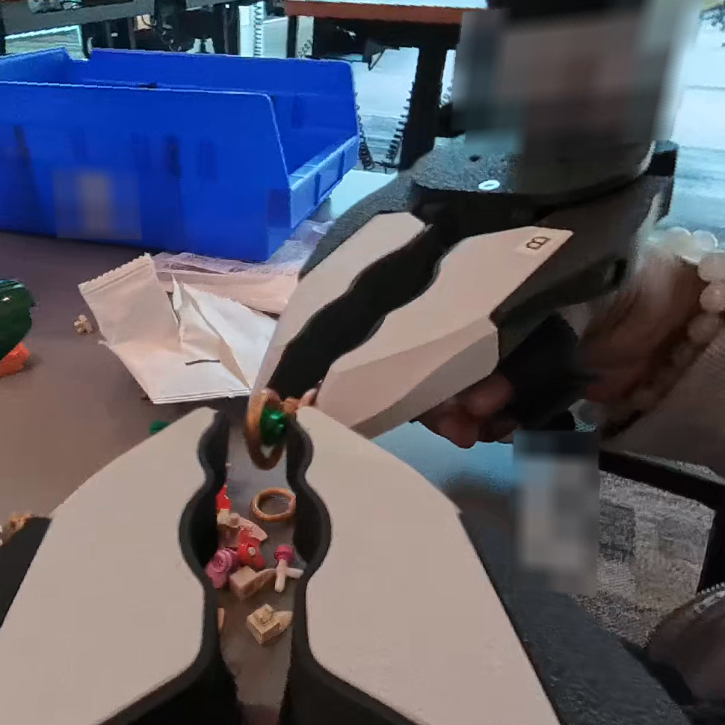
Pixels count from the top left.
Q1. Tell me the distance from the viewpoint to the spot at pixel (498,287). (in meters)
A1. 0.165 meters.

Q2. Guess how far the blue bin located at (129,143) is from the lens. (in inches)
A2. 15.6 inches.

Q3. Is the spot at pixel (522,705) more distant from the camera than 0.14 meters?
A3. No.

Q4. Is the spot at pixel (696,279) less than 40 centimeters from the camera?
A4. Yes.

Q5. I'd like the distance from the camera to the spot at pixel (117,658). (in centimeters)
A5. 6.4 centimeters.

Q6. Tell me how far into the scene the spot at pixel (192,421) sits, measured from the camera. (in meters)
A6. 0.114 meters.

